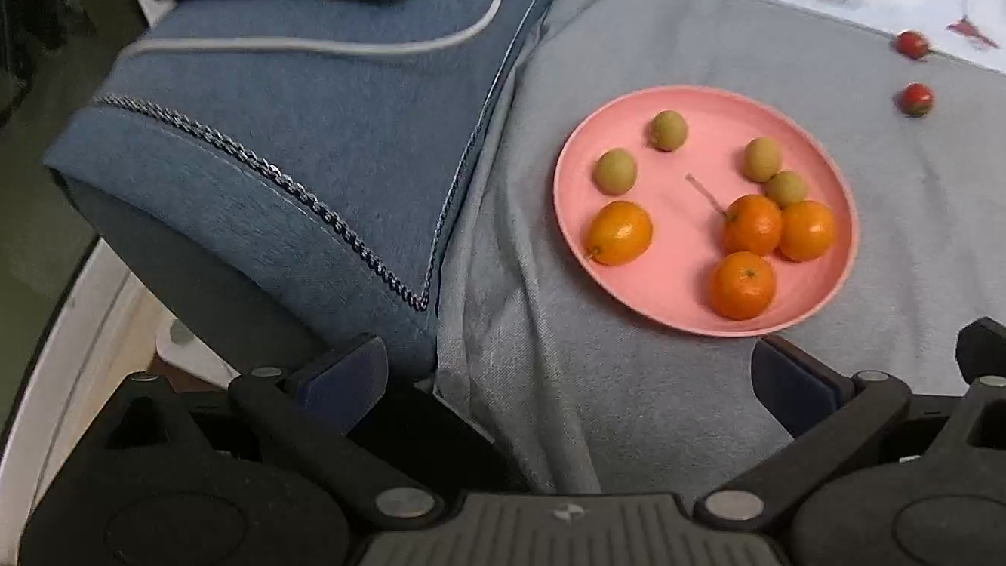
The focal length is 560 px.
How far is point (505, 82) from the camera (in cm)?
40.5
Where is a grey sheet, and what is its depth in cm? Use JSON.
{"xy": [975, 221], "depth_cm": 37.1}
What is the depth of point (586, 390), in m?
0.29
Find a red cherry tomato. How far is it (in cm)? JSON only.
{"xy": [917, 99], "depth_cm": 43.7}
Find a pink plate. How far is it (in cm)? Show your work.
Pixel: (665, 286)
Edge pixels: (559, 157), (852, 265)
Size in the image = sqrt((852 - 559)^2 + (265 - 157)^2) = 312 px
True size: about 19.9 cm
Depth = focal length * true size / size in the image = 560 * 19.9 / 312 = 35.7 cm
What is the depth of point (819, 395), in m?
0.10
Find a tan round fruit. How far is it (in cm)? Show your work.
Pixel: (761, 157)
Edge pixels: (762, 136), (762, 183)
Size in the image = 183 - 136 = 47 px
True size: about 3.2 cm
Depth = focal length * true size / size in the image = 560 * 3.2 / 47 = 38.1 cm
